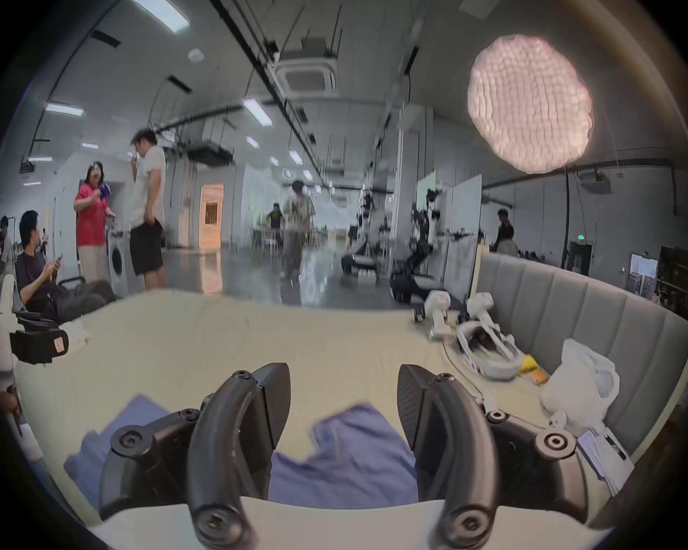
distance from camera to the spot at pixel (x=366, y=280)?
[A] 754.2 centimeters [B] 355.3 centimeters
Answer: B
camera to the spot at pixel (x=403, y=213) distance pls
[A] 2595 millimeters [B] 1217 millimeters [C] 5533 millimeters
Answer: C
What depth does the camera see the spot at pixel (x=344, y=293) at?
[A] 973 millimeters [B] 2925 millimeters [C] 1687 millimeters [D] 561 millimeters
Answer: B
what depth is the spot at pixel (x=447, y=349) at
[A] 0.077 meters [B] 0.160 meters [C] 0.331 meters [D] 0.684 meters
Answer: D
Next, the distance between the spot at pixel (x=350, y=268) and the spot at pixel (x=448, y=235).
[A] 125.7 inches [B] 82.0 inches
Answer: B
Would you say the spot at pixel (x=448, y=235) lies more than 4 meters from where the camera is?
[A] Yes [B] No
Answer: B
